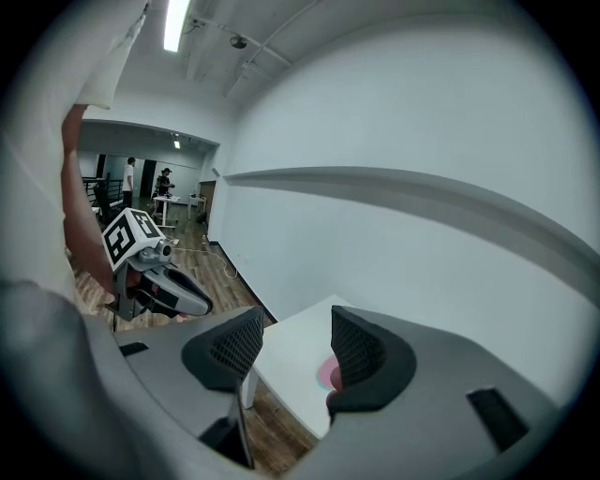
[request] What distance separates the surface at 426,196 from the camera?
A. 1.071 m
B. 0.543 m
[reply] B. 0.543 m
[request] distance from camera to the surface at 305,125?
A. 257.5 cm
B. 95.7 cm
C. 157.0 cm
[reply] B. 95.7 cm
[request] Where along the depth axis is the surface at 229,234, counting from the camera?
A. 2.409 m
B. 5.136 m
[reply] A. 2.409 m
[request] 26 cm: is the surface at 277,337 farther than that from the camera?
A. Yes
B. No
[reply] A. Yes
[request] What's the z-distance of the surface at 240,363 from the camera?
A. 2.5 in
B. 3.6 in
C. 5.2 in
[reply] A. 2.5 in
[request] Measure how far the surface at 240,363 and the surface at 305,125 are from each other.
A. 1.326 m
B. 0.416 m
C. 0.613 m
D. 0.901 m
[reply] A. 1.326 m
